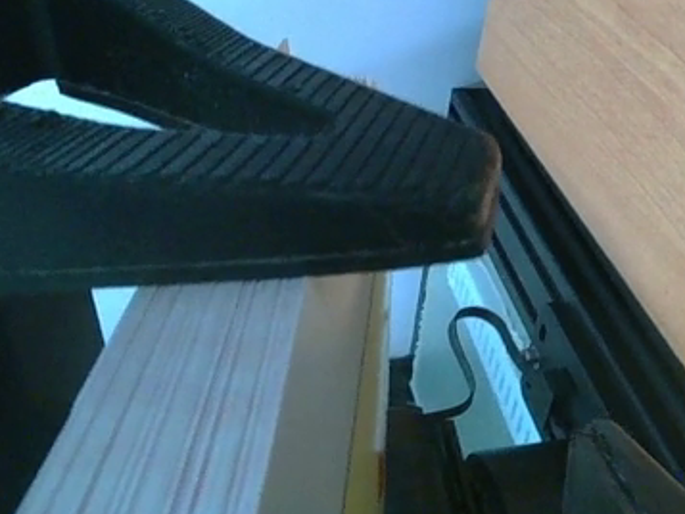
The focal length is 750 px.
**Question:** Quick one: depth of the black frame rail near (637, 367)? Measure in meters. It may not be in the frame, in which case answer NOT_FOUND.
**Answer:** roughly 0.320 m

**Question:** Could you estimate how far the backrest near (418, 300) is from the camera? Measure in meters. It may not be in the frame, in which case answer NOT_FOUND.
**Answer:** NOT_FOUND

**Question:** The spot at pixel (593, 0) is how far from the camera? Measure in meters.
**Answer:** roughly 0.316 m

